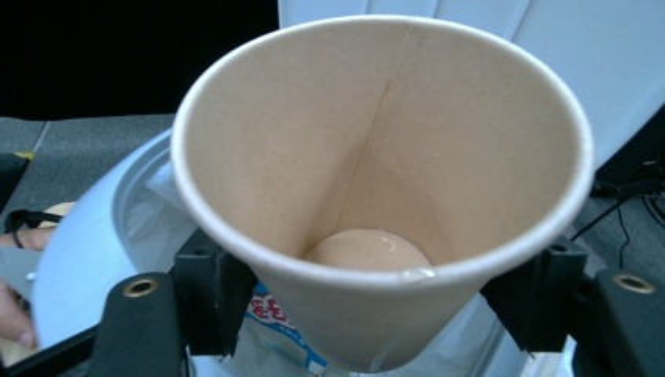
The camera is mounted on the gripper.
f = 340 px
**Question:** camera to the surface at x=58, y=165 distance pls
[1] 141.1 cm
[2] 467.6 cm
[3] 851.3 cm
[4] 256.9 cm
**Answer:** 1

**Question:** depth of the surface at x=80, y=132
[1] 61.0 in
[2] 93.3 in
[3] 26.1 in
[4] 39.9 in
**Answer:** 1

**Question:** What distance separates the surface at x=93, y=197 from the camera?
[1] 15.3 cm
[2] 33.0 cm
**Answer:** 1

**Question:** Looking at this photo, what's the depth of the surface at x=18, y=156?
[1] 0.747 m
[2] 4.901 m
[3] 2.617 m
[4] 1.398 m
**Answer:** 4

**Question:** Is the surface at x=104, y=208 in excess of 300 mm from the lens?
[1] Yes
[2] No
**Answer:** 2

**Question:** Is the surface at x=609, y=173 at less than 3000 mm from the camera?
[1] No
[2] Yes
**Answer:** 2

